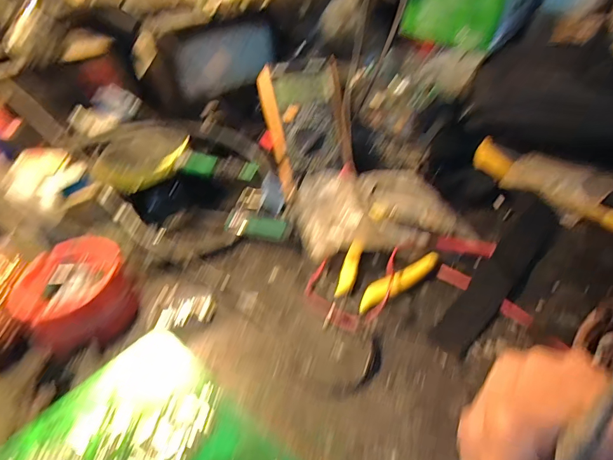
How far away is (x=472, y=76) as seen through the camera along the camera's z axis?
47.5cm

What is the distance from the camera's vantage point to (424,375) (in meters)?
0.30

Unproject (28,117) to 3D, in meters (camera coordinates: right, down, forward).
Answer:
(-0.296, -0.120, 0.448)

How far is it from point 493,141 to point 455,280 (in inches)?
7.20

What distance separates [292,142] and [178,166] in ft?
0.42

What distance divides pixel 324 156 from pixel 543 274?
0.852ft

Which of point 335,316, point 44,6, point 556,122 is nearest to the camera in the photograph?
point 335,316

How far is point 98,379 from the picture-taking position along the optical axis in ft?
0.88

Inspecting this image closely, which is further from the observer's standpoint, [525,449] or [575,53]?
[575,53]

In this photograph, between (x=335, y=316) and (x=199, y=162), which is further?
(x=199, y=162)

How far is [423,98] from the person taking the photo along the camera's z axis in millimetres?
447

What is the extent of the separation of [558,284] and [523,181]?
12.8 centimetres

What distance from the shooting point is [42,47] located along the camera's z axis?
456 mm

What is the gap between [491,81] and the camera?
0.44m

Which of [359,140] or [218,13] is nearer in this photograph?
[218,13]

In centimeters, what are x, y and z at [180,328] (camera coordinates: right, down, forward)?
(-10.9, 8.5, 35.4)

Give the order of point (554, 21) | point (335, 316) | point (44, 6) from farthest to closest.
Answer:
point (554, 21)
point (44, 6)
point (335, 316)

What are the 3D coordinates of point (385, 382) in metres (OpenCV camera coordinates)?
(0.059, 0.115, 0.297)

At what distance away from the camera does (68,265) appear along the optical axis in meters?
0.36

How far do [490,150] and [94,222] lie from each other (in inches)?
18.37

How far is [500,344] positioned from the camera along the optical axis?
313mm

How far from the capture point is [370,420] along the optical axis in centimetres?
27.8

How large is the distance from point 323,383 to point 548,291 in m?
0.22
